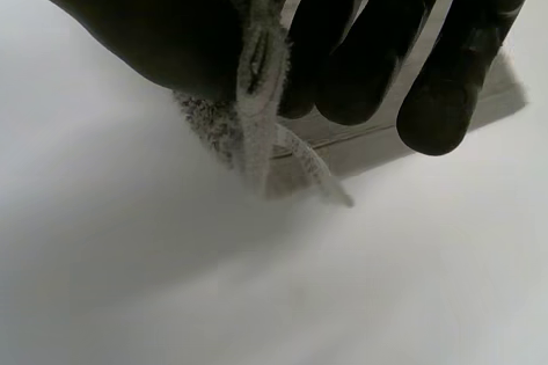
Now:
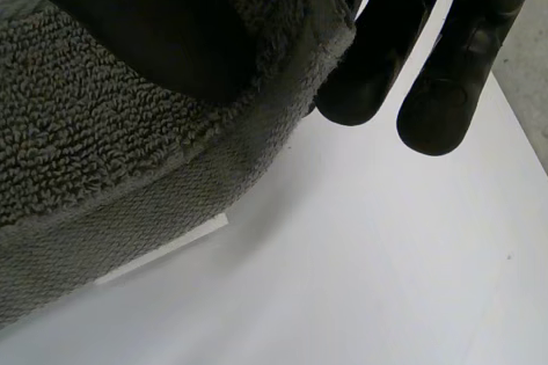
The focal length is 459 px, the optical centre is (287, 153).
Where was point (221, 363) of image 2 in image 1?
[497, 210]
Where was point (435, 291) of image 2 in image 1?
out of view
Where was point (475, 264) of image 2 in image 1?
out of view
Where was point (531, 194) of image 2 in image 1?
out of view
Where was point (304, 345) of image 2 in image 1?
[535, 219]
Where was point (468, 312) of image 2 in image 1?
out of view
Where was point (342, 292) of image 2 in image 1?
out of view
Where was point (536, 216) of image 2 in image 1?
out of view
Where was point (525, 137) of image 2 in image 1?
out of view
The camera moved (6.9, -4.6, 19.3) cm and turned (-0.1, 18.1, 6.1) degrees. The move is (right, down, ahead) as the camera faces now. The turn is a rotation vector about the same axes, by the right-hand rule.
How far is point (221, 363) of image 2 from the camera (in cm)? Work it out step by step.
In image 1: (497, 210)
Lens distortion: small
Corrected for the turn = (497, 210) rotated by (0.1, -18.1, -6.1) degrees = (344, 191)
Shift in y = 191 − 363 = -172 px
Pixels from centre = 191 − 153 = 38 px
Depth = (focal length × move down − pixels from centre × move ahead) ÷ shift = (459 × (-4.6) − 38 × 19.3) ÷ (-172) = (-2111.4 − 733.4) ÷ (-172) = -2844.8 ÷ (-172) = 16.5 cm
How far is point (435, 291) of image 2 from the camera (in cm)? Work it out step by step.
In image 1: out of view, so can't triangulate
Depth ≈ 27.8 cm
